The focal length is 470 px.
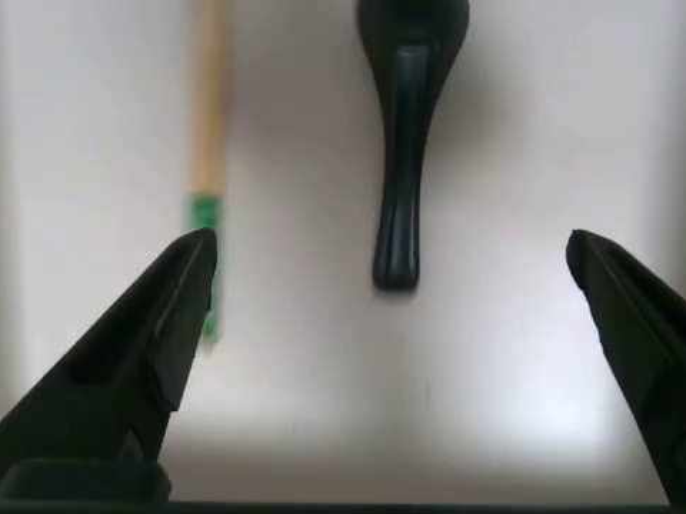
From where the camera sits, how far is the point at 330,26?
0.704 ft

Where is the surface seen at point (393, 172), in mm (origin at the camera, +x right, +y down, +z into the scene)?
(24, -40, 223)

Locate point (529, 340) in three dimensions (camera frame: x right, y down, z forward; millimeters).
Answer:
(99, 44, 245)

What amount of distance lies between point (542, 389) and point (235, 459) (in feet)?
0.57

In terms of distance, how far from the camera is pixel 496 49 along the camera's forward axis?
0.21 meters

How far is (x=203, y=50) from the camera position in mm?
223

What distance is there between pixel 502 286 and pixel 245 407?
153mm

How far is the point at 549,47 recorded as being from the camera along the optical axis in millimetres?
210

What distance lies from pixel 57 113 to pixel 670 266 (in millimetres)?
305

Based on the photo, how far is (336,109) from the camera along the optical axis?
225mm

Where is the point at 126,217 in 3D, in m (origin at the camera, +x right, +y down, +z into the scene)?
(-0.111, -0.020, 0.245)

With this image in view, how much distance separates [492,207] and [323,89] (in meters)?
0.10

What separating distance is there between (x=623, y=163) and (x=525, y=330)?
0.312 feet

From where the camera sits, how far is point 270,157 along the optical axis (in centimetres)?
23.5

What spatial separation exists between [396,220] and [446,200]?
0.03 m

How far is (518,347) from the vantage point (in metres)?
0.25

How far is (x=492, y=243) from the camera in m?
0.23

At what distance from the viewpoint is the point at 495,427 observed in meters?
0.25
